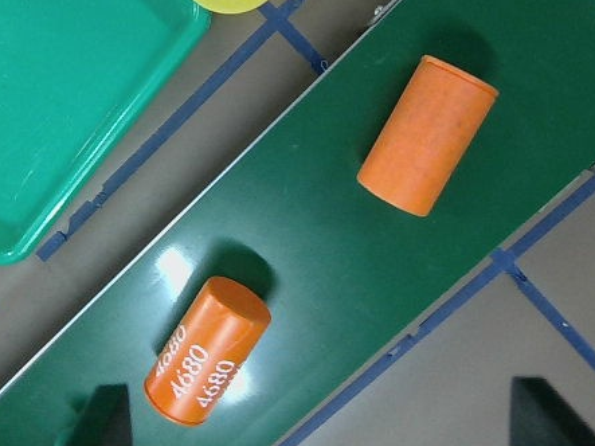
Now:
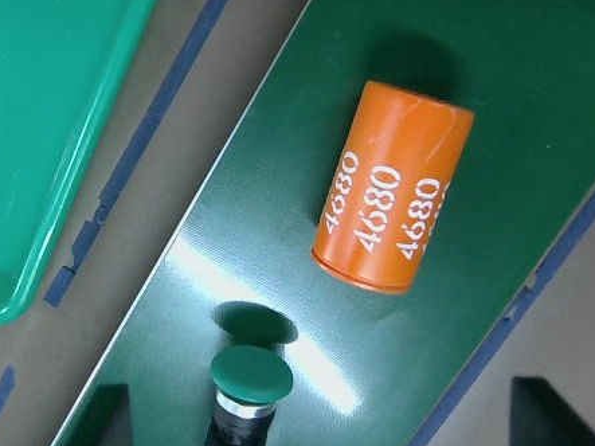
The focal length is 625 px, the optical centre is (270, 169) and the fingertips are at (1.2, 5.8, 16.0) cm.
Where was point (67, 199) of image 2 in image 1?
[81, 183]
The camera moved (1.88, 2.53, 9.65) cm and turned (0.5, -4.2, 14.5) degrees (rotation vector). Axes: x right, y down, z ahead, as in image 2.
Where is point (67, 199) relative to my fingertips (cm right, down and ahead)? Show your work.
In image 1: (81, 183)
Lens distortion: small
Corrected for the turn = (81, 183) rotated by (-0.5, 4.2, -14.5) degrees = (139, 228)
Disparity in x = 139 − 67 = 72 px
Pixels from centre = 139 − 270 = -131 px
Depth = (focal length × move right − pixels from centre × move ahead) ÷ disparity = (625 × 1.88 − (-131) × 9.65) ÷ 72 = (1175 − (-1264.15)) ÷ 72 = 2439.15 ÷ 72 = 33.9 cm
Right of the camera = (x − centre x) × depth ÷ focal length = (67 − 270) × 33.9 ÷ 625 = -11.0 cm
Down from the camera = (y − centre y) × depth ÷ focal length = (199 − 169) × 33.9 ÷ 625 = 1.6 cm
From the fingertips = (right, down, depth) − fingertips = (-11.0, 1.6, 33.9) − (1.2, 5.8, 16.0) = (-12.2, -4.2, 17.9) cm
Is that point where the fingertips would close? no
